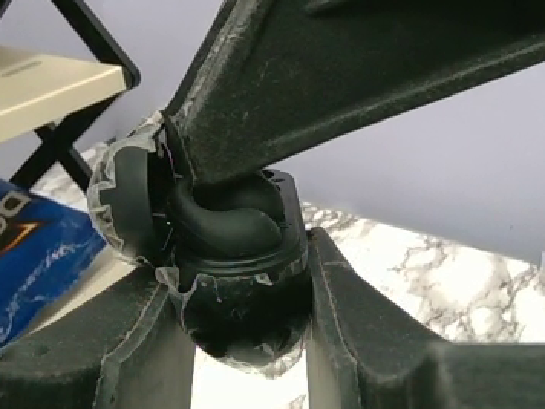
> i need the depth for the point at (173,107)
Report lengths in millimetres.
approx. 116mm
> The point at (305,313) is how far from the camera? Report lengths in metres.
approx. 0.093m
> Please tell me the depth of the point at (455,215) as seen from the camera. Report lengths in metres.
approx. 0.769m
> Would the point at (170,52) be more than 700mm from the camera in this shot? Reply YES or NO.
YES
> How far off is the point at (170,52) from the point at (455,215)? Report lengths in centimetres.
approx. 45.8cm
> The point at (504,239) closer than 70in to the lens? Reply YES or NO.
YES
